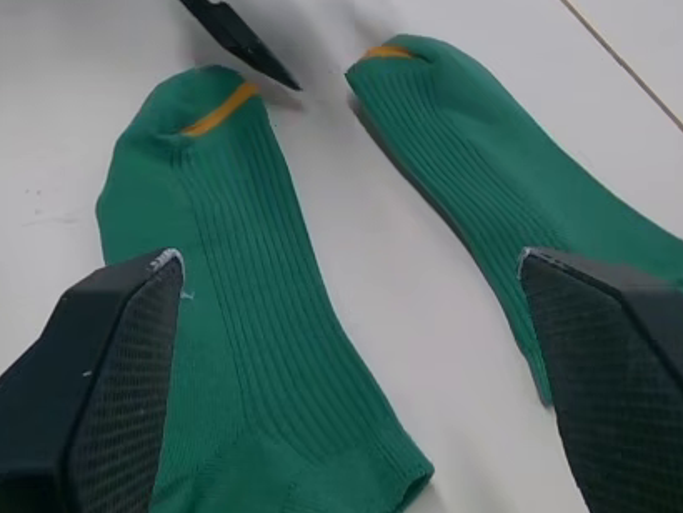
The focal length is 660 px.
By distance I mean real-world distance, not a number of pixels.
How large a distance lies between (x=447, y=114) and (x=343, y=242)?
0.277 ft

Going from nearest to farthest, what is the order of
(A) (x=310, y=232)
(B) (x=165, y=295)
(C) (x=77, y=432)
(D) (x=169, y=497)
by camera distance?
(C) (x=77, y=432) → (B) (x=165, y=295) → (D) (x=169, y=497) → (A) (x=310, y=232)

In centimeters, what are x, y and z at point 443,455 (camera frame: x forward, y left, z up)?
(21.5, -3.2, -6.3)

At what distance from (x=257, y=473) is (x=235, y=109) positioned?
0.159m

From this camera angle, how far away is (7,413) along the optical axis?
0.206ft

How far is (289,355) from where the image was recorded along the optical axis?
0.726ft

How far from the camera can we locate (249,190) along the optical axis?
0.854 feet

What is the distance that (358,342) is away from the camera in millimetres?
234

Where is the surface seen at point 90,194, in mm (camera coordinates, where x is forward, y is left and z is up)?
(258, 102, 25)

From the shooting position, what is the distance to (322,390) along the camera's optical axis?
0.708ft

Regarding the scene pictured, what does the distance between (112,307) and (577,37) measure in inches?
13.78

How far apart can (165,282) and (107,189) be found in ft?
0.580

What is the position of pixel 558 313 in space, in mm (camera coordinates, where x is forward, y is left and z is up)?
(95, -31, -8)

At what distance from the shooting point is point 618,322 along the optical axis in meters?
0.077

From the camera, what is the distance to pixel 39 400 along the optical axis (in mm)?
64

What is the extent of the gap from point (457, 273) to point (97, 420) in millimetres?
204

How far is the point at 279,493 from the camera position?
0.634 feet

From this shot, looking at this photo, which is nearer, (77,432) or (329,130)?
(77,432)

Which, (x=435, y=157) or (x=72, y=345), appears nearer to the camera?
(x=72, y=345)

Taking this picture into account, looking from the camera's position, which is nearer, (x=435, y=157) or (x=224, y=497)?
(x=224, y=497)

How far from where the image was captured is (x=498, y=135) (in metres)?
0.292

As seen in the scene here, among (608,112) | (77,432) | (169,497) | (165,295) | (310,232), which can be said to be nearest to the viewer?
(77,432)

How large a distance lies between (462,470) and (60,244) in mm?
165
